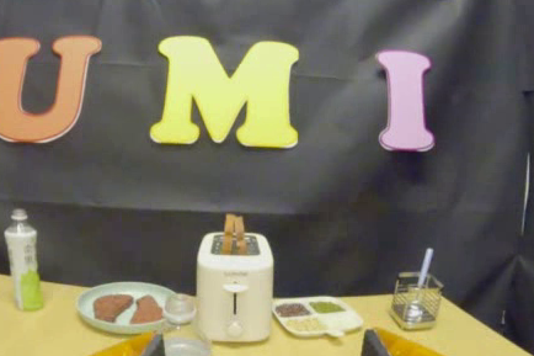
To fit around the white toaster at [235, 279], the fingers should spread 11.9 cm.
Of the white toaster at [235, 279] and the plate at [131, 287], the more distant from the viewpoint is the plate.
